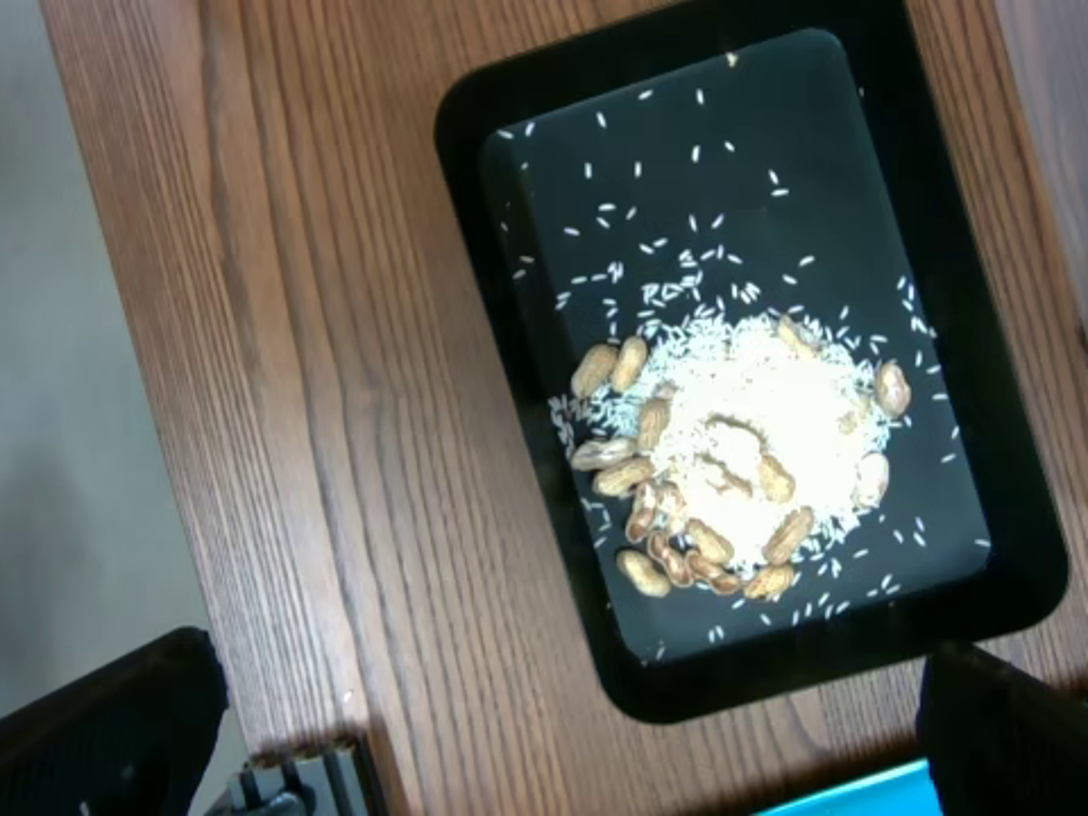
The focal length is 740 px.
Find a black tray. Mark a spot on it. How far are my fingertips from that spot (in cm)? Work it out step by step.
Where the fingertips would meet: at (565, 671), depth ~ 9.5 cm
Black tray: at (821, 105), depth ~ 31.7 cm
Ahead = object depth - fingertip depth = 31.7 - 9.5 = 22.2 cm
Right of the fingertips ~ 10.8 cm
Down from the fingertips ~ -16.6 cm
Straight-line distance = sqrt(ahead**2 + right**2 + down**2) = sqrt(22.2**2 + 10.8**2 + (-16.6)**2) = 29.7 cm
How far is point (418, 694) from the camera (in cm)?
33.9
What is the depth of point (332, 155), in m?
0.333
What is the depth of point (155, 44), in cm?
33.8
